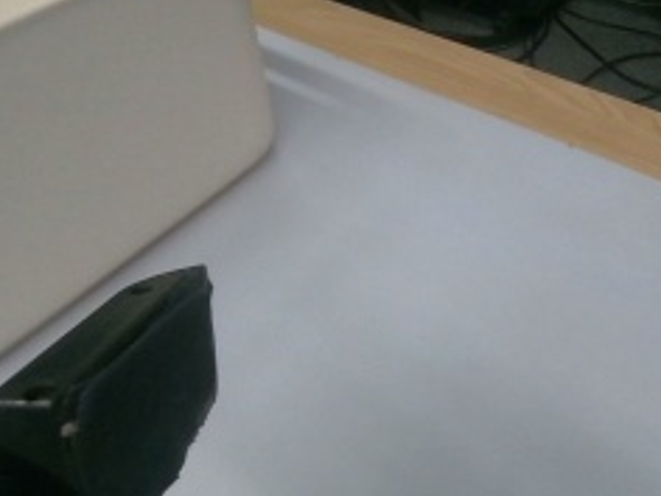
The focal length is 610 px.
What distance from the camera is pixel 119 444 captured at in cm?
7.0

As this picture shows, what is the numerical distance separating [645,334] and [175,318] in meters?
0.270

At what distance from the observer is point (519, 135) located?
39.4 cm

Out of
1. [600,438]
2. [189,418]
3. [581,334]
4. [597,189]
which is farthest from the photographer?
[597,189]

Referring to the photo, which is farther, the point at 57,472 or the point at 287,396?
the point at 287,396

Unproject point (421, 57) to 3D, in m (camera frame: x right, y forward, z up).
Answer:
(0.078, 0.511, 0.160)

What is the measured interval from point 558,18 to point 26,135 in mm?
1725

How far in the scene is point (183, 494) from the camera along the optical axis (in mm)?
265

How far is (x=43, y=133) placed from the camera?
0.278m

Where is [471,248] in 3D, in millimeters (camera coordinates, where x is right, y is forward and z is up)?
(80, 335, 0)

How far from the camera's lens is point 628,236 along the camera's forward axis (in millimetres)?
326

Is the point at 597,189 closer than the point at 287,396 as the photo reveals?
No

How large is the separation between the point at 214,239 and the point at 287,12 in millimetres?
311

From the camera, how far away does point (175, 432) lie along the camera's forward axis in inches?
3.19

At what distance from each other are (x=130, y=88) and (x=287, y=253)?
0.115 metres

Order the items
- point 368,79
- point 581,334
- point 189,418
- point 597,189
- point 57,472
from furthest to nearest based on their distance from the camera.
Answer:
point 368,79 > point 597,189 > point 581,334 > point 189,418 > point 57,472

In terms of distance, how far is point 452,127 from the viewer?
409 mm

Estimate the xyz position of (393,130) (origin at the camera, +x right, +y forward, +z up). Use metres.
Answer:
(0.044, 0.415, 0.080)

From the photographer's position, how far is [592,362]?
0.278 metres

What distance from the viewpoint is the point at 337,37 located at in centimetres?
54.7

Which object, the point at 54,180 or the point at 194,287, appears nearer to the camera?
the point at 194,287

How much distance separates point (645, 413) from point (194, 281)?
0.244 metres

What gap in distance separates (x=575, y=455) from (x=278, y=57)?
0.371m
